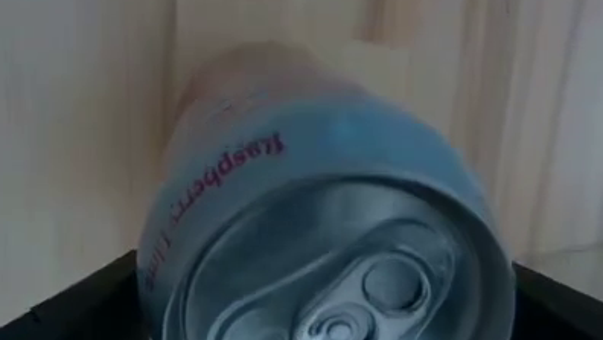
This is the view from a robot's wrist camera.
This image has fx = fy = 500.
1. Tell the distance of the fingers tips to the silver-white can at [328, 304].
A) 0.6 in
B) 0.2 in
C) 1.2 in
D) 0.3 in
C
